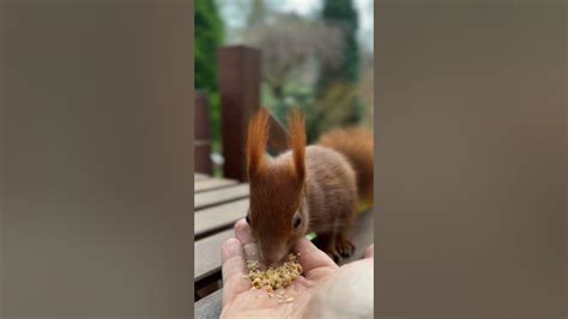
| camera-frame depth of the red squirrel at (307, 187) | 26.8 inches |
